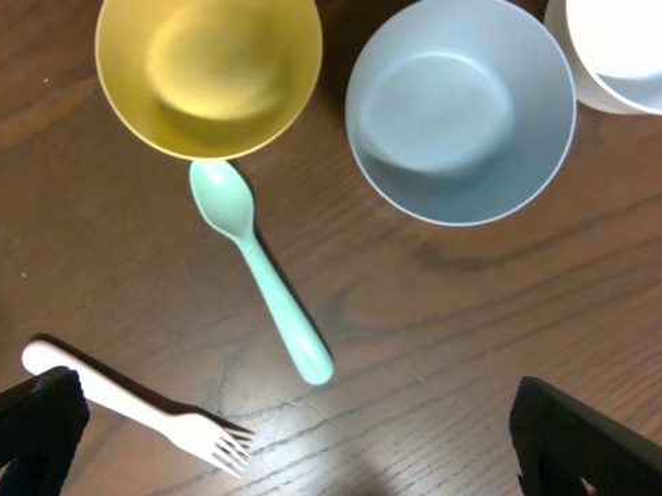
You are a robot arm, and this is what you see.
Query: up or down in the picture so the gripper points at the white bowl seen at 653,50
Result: up
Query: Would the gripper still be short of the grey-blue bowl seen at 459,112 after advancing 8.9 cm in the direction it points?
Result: yep
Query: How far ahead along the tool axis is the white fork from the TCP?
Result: about 15 cm
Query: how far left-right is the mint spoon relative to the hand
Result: 2 cm to the left
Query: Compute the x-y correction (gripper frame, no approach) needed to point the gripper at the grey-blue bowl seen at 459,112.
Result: 10 cm to the right, then 3 cm up
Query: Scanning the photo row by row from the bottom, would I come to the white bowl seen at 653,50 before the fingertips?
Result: nope
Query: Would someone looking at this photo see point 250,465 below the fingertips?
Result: yep
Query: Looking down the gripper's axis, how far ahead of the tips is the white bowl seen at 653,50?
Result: about 23 cm
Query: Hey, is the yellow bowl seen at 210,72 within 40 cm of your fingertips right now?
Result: yep
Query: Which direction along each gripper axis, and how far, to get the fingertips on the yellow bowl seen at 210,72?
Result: 5 cm to the left, then 5 cm up, then 22 cm forward
